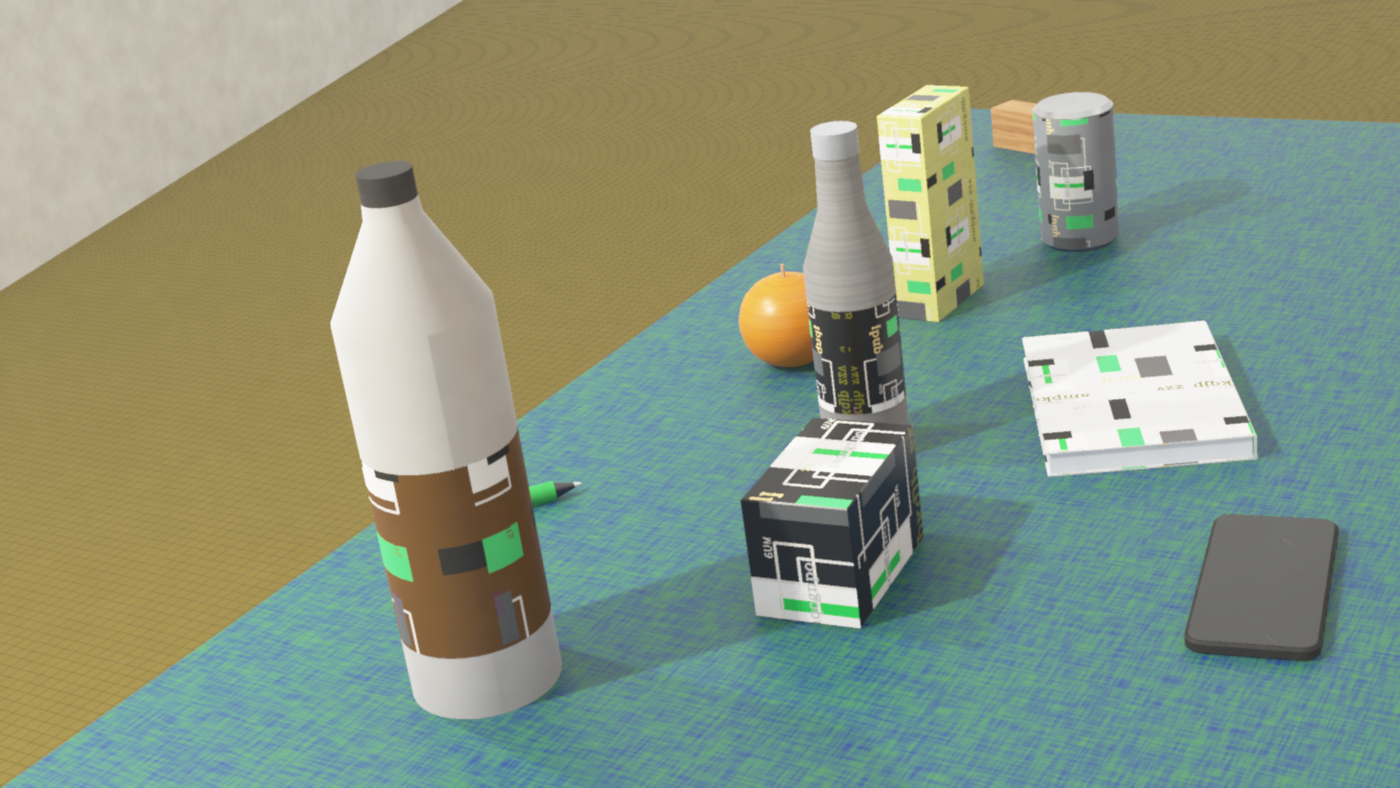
Operator: What distance is the bottle at (851, 291) from the camera at? In cm, please.
Robot: 126.7 centimetres.
Operator: What distance is point (480, 295) from the camera at? In cm, please.
Robot: 102.8 centimetres.
Operator: What distance is the box at (833, 521) from the camera at? In cm, please.
Robot: 110.4 centimetres.
Operator: What distance is point (382, 340) from the camera at? In cm, please.
Robot: 100.3 centimetres.
